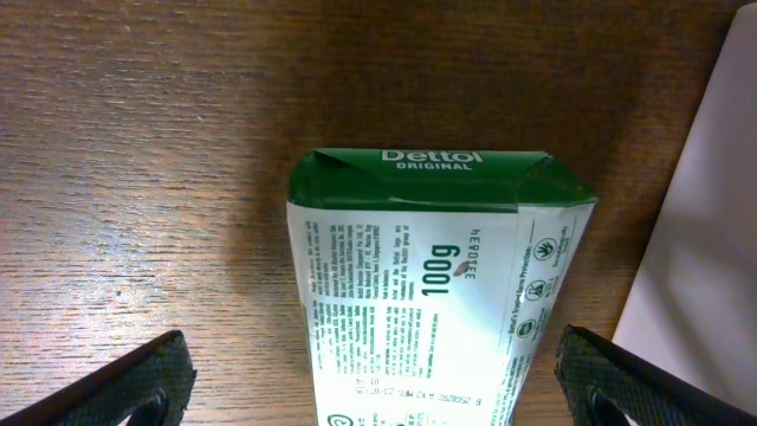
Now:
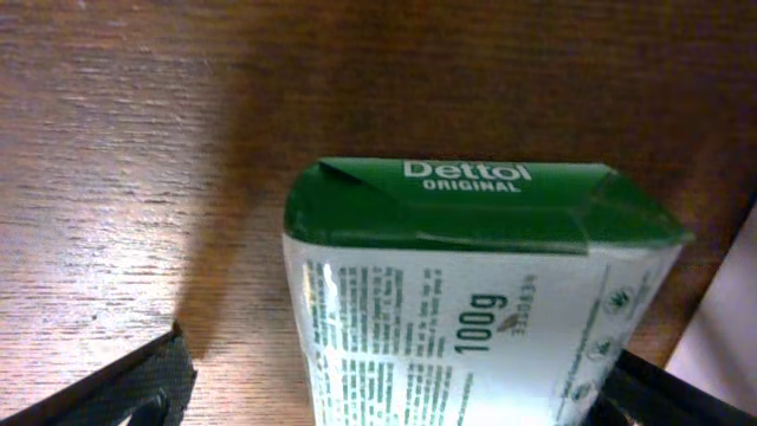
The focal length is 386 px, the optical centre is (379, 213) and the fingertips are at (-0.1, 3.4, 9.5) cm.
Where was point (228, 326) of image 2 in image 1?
[236, 299]
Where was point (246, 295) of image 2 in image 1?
[252, 270]
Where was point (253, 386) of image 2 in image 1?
[256, 357]
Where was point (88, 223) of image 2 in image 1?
[119, 207]
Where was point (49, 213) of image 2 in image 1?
[86, 199]
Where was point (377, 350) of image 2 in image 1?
[361, 295]
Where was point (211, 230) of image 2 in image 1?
[223, 212]
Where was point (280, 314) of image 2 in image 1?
[281, 287]
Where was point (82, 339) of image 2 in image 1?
[106, 314]
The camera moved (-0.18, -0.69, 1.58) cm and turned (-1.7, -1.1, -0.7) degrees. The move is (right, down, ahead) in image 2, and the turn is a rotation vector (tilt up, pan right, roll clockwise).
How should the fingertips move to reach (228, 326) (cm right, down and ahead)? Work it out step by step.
Same point in image 1: (236, 299)
Lens distortion: small
With the camera's turn undone = (236, 299) rotated by (1.7, 1.1, 0.7) degrees = (244, 285)
Shift in y = 285 − 326 = -41 px
Pixels from centre = 285 − 213 = 72 px
Depth = (focal length × move down − pixels from centre × move ahead) ÷ shift = (386 × (-0.69) − 72 × 1.58) ÷ (-41) = (-266.34 − 113.76) ÷ (-41) = -380.1 ÷ (-41) = 9.3 cm
Right of the camera = (x − centre x) × depth ÷ focal length = (228 − 379) × 9.3 ÷ 386 = -3.6 cm
Down from the camera = (y − centre y) × depth ÷ focal length = (326 − 213) × 9.3 ÷ 386 = 2.7 cm
Offset = (right, down, depth) − fingertips = (-3.6, 2.7, 9.3) − (-0.1, 3.4, 9.5) = (-3.5, -0.7, -0.2) cm
Is that point where the fingertips would close? maybe
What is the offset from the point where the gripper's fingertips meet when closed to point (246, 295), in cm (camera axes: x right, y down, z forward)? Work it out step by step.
Same point in image 1: (252, 270)
Lens distortion: small
With the camera's turn undone = (252, 270) rotated by (1.7, 1.1, 0.7) degrees = (260, 257)
Shift in y = 257 − 295 = -38 px
Pixels from centre = 257 − 213 = 44 px
Depth = (focal length × move down − pixels from centre × move ahead) ÷ shift = (386 × (-0.69) − 44 × 1.58) ÷ (-38) = (-266.34 − 69.52) ÷ (-38) = -335.86 ÷ (-38) = 8.8 cm
Right of the camera = (x − centre x) × depth ÷ focal length = (246 − 379) × 8.8 ÷ 386 = -3.0 cm
Down from the camera = (y − centre y) × depth ÷ focal length = (295 − 213) × 8.8 ÷ 386 = 1.9 cm
Offset = (right, down, depth) − fingertips = (-3.0, 1.9, 8.8) − (-0.1, 3.4, 9.5) = (-2.9, -1.5, -0.7) cm
Is that point where the fingertips would close? maybe
